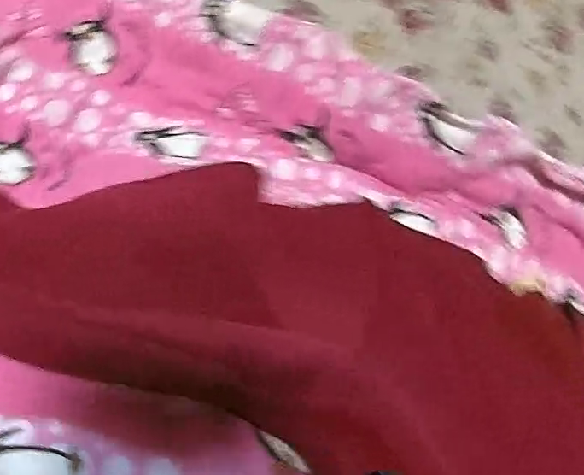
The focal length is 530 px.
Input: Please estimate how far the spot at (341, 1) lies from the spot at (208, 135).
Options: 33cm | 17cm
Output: 17cm
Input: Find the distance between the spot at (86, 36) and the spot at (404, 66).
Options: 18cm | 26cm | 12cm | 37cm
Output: 26cm
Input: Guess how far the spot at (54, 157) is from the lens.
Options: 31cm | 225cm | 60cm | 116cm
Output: 31cm
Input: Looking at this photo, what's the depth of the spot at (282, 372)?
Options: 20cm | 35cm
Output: 20cm
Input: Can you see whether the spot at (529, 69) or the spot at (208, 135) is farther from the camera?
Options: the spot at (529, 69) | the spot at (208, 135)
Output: the spot at (529, 69)
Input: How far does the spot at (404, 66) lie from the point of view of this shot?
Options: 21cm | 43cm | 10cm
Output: 43cm
